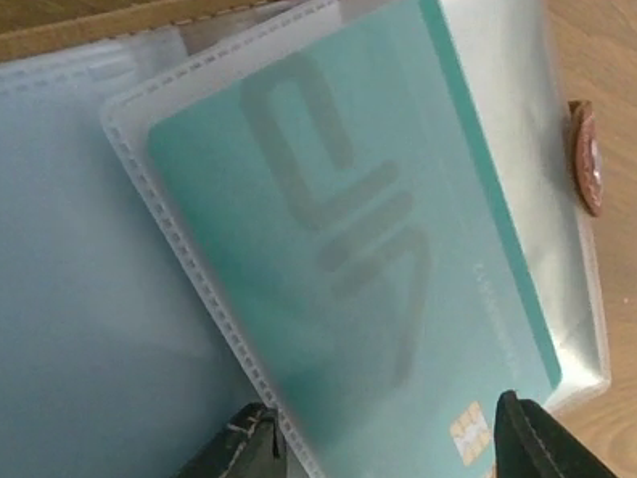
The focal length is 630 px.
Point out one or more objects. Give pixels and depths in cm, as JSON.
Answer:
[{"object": "teal credit card", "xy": [354, 269], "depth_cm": 10.0}]

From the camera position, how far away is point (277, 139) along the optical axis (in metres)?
0.089

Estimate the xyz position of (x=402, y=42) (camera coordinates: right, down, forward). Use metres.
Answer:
(0.014, -0.032, 0.100)

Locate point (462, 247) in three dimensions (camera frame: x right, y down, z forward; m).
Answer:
(0.027, 0.001, 0.115)

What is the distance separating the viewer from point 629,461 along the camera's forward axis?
213 millimetres

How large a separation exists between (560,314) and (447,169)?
0.171 feet

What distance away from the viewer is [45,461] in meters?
0.082

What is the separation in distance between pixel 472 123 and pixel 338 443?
6.1cm

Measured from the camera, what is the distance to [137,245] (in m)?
0.085

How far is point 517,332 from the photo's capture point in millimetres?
127

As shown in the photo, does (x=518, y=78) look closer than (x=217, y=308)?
No

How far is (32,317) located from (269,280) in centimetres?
3.1

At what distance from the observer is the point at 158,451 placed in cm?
9.1

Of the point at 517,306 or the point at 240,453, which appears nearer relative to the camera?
the point at 240,453

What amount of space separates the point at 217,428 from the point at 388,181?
46 millimetres

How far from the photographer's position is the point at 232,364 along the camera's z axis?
0.096 meters

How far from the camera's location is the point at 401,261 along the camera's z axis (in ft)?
0.347

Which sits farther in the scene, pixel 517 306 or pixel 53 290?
pixel 517 306
